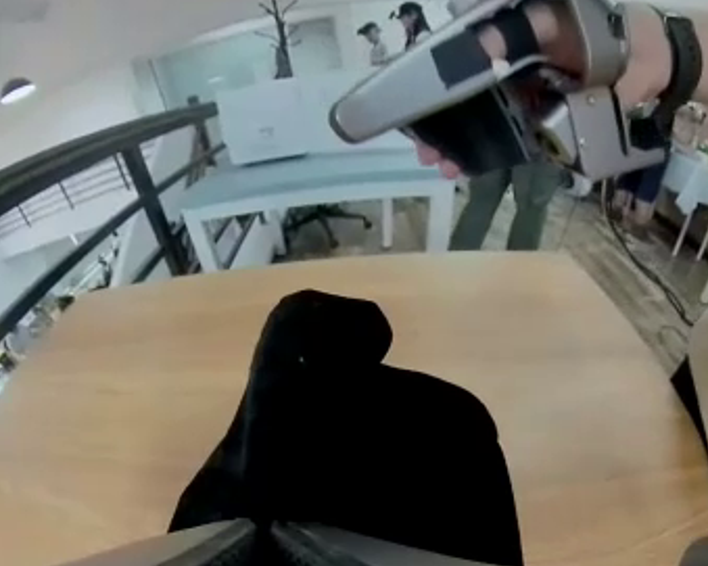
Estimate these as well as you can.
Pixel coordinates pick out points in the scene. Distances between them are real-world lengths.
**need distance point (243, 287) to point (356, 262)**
That's roughly 155 mm.

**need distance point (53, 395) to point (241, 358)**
That's roughly 241 mm.

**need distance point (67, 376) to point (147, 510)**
That's roughly 237 mm.

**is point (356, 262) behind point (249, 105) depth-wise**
No

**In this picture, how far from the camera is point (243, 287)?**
Roughly 408 mm.

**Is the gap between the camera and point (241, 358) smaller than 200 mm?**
No

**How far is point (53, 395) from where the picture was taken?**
Depth: 240 mm.

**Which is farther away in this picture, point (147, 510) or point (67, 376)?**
Point (67, 376) is more distant.

